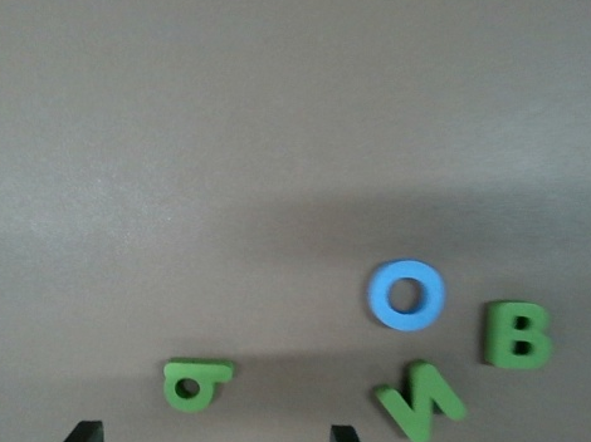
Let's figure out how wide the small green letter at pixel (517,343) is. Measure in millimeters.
Looks like 26 mm.
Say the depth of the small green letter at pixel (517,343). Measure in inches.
Somewhere near 9 in.
